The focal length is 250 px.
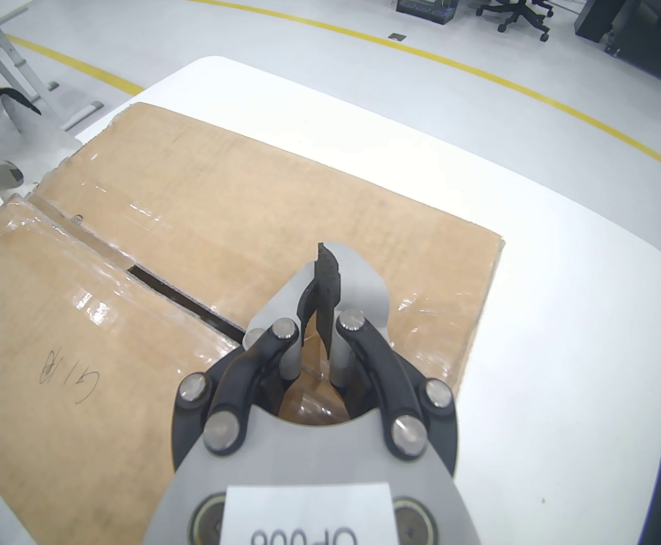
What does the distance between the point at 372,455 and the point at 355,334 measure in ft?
0.113

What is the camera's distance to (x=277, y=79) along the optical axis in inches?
19.77

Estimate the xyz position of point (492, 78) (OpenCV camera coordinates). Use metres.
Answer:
(1.217, -1.289, 1.553)

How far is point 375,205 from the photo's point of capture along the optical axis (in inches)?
5.96

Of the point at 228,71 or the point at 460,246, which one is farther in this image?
the point at 228,71

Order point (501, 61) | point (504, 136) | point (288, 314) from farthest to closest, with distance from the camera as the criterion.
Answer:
1. point (501, 61)
2. point (504, 136)
3. point (288, 314)

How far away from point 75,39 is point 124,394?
143.98 inches

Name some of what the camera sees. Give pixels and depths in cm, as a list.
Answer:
- dark slit (175, 299): 13.5 cm

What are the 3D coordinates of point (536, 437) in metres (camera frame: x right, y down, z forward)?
(0.224, 0.175, 0.227)

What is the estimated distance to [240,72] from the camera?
520mm

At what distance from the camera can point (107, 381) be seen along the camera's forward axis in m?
0.113

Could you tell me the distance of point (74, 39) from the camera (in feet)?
6.708

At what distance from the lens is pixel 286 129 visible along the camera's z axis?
43.2 centimetres

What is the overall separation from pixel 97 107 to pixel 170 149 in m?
2.049

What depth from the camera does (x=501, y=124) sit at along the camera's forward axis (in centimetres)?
135.1

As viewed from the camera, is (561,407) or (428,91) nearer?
(561,407)

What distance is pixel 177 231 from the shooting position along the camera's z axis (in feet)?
0.497

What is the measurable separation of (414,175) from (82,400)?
42.2 cm
